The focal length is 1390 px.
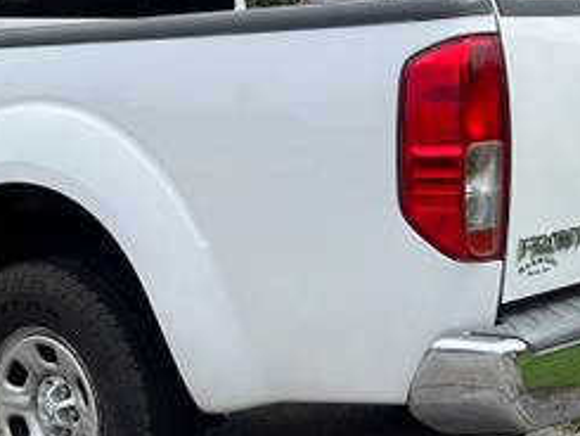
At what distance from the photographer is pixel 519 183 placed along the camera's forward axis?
3.07 meters

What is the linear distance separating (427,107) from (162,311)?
873 millimetres

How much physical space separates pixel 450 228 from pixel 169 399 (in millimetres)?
952

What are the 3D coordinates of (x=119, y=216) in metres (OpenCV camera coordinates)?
(-0.42, 0.00, 3.45)

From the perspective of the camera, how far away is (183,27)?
3.31 metres

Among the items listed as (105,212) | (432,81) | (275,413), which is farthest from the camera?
(275,413)

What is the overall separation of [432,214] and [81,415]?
125 cm

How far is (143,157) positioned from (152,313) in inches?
17.1

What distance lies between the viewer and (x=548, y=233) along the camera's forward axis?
3183 millimetres

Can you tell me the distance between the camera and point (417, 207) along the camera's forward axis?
9.86 ft

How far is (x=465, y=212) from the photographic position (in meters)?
3.00

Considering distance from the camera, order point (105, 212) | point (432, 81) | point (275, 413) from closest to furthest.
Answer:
point (432, 81)
point (105, 212)
point (275, 413)

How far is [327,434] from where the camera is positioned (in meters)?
5.12

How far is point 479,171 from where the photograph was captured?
118 inches

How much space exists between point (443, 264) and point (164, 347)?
2.92 ft

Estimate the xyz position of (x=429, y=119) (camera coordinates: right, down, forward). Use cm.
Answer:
(29, -20, 296)

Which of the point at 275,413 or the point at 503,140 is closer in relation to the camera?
the point at 503,140

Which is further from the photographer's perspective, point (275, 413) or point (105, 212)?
point (275, 413)

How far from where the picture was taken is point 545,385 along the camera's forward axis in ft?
9.97

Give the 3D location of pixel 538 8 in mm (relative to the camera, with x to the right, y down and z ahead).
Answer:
(540, -455, 3151)

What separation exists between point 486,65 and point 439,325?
0.56 meters

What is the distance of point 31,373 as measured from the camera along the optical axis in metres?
3.83

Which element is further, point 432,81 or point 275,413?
point 275,413
